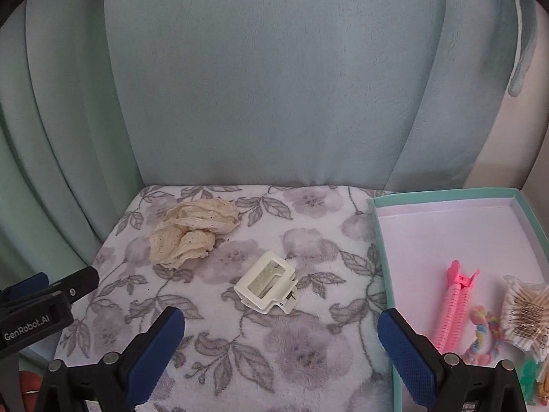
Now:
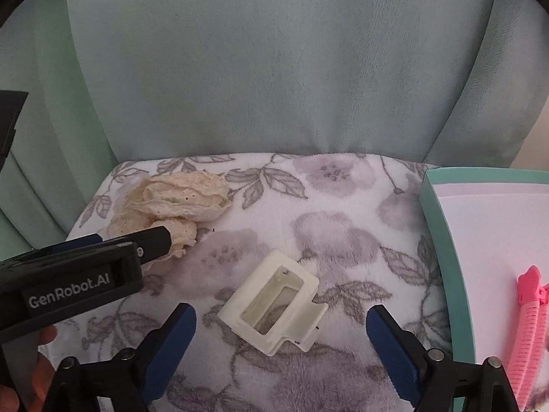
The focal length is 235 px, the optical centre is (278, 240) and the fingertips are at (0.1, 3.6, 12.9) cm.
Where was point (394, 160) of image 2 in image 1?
[359, 189]
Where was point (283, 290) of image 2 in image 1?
[274, 277]
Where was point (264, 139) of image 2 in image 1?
[263, 175]
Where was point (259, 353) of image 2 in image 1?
[258, 315]
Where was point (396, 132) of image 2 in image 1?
[360, 168]
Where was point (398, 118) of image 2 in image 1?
[360, 159]
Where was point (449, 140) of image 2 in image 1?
[402, 172]
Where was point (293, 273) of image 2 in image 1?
[279, 265]
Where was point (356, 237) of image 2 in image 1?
[324, 245]
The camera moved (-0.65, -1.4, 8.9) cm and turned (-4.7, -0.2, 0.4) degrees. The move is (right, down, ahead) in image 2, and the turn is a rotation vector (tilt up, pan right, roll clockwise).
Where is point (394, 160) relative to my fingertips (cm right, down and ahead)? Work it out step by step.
Match in image 1: (359, 189)
Lens distortion: too large to triangulate
Depth ≈ 20.5 cm
Right of the camera ≈ 11.6 cm
Down from the camera ≈ -8.0 cm
From the fingertips = (right, down, depth) − fingertips = (11.6, -8.0, 20.5) − (0.1, 3.6, 12.9) = (11.5, -11.6, 7.6) cm
Between the fingers? no
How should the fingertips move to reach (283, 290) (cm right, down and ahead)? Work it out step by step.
Match in image 1: (274, 277)
Lens distortion: small
Corrected for the turn = (274, 277) rotated by (4.7, 0.2, -0.4) degrees = (275, 257)
Disparity in y = 257 − 290 = -33 px
Pixels from centre = 257 − 240 = 17 px
Depth = (focal length × move down − pixels from centre × move ahead) ÷ disparity = (235 × (-1.4) − 17 × 8.9) ÷ (-33) = (-329 − 151.3) ÷ (-33) = -480.3 ÷ (-33) = 14.6 cm
Right of the camera = (x − centre x) × depth ÷ focal length = (283 − 278) × 14.6 ÷ 235 = 0.3 cm
Down from the camera = (y − centre y) × depth ÷ focal length = (290 − 240) × 14.6 ÷ 235 = 3.1 cm
From the fingertips = (right, down, depth) − fingertips = (0.3, 3.1, 14.6) − (0.1, 3.6, 12.9) = (0.2, -0.5, 1.7) cm
Between the fingers? no
